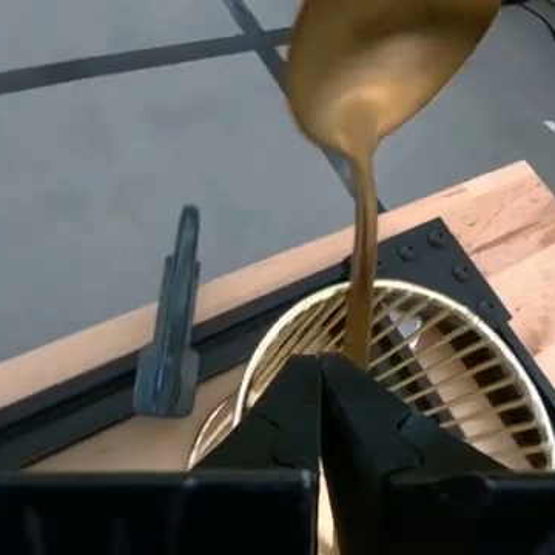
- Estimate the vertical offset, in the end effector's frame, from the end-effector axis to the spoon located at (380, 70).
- 60 mm up.
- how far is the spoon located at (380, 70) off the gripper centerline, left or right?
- 11 mm to the right.
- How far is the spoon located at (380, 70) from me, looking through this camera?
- Roughly 101 mm.
